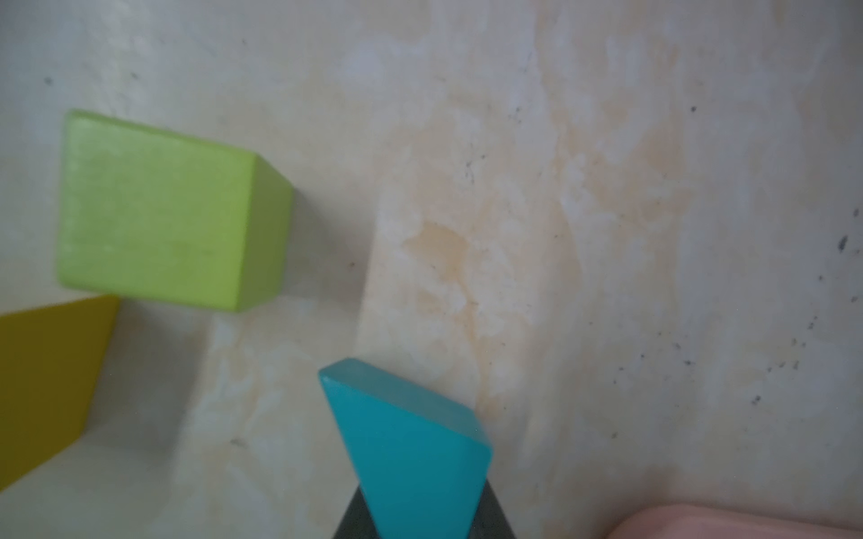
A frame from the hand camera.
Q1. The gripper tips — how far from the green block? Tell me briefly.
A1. Roughly 9cm.

